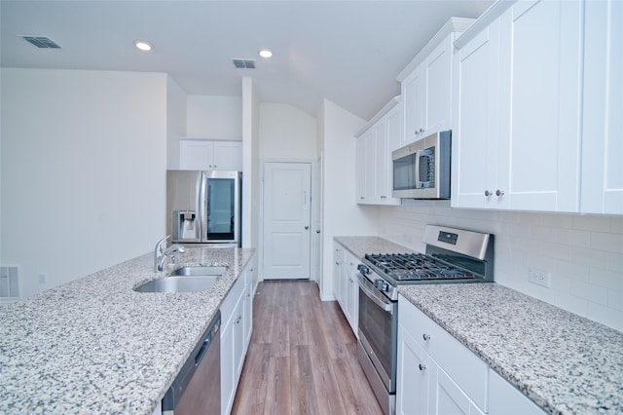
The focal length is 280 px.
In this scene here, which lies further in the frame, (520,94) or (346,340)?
(346,340)

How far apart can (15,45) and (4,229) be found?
2138 mm

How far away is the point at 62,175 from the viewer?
3.48 m

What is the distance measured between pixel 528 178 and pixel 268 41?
2.64 metres

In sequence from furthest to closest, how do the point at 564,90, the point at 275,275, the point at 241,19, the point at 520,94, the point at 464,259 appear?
the point at 275,275, the point at 241,19, the point at 464,259, the point at 520,94, the point at 564,90

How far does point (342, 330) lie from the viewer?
3041 mm

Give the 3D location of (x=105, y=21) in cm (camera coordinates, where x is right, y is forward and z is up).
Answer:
(-185, 252, 166)

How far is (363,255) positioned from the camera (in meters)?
2.57

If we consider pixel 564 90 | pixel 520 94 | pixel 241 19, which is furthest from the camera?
pixel 241 19

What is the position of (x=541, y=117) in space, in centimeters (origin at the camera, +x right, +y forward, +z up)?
(86, 105, 34)

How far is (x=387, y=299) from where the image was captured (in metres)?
1.75

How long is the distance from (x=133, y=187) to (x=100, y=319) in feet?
9.39

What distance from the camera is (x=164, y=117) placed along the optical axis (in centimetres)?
356

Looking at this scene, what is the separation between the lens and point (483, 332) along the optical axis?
3.54ft

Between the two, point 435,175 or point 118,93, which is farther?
point 118,93

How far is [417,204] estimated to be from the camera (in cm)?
206

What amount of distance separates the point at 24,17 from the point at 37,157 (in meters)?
1.67

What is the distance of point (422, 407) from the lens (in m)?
1.37

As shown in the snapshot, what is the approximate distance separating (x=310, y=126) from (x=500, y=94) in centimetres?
376

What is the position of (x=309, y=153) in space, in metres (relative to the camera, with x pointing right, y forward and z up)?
(-0.04, 4.80, 0.92)

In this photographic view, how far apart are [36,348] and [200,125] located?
393 cm

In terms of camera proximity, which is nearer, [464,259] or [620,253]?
[620,253]

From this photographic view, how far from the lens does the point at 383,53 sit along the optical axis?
2.44 m
